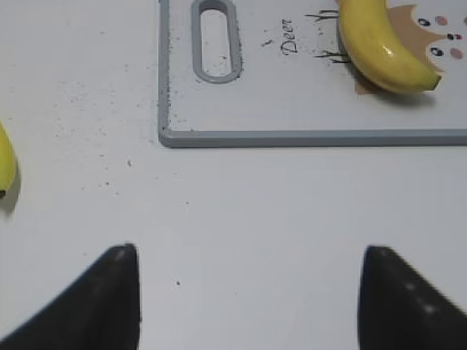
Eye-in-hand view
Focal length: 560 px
Q1. Can you see if the cutting board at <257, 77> is left of the fingertips? (yes/no)
A1. no

Q2. What depth would a depth sensor at the camera report for the plastic banana at <372, 45> (inches)?
A2. 16.9 inches

Q3. left or right of the jaws: the plastic banana at <372, 45>
A3. right

Q4. How far into the scene is the cutting board, counting from the camera (inches)?
A4. 17.8 inches

